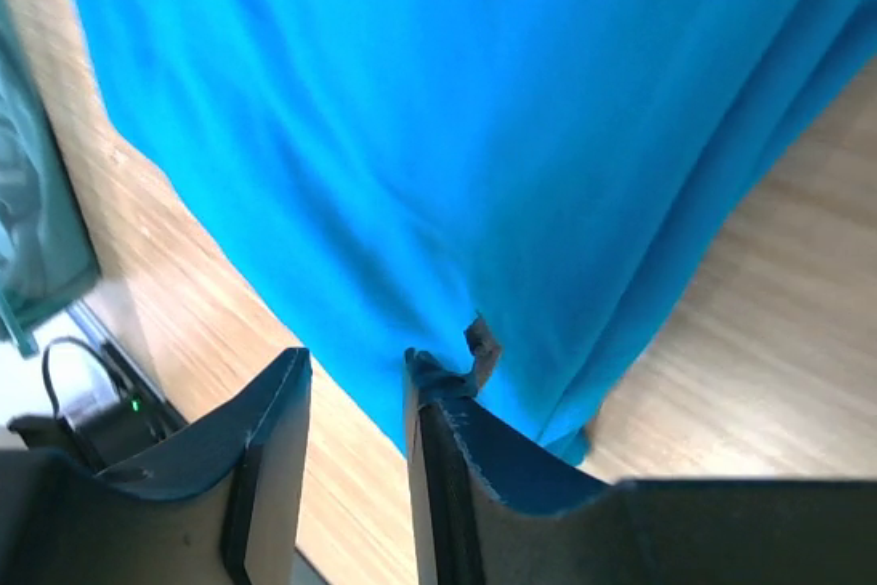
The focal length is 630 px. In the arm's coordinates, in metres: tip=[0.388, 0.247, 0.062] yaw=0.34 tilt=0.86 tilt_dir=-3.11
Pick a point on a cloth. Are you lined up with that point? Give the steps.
Cloth: pixel (433, 114)
Going straight down, the gripper lands at: (424, 319)
Offset right in the picture ≈ -0.004 m
Offset up in the picture ≈ 0.054 m
Picture right, in the arm's axes = (cos(yaw), sin(yaw)) = (cos(0.34), sin(0.34)) = (0.943, 0.333)
Picture up, in the arm's axes = (-sin(yaw), cos(yaw)) = (-0.333, 0.943)
Move = offset right · picture right + offset up · picture up = -0.004 · (0.943, 0.333) + 0.054 · (-0.333, 0.943) = (-0.022, 0.050) m
Goal = tip + move = (0.388, 0.247) + (-0.022, 0.050) = (0.366, 0.297) m
Distance to move = √((-0.022)² + 0.050²) = 0.055 m
Lined up (within 0.02 m)? 0.055 ≥ 0.02, so no
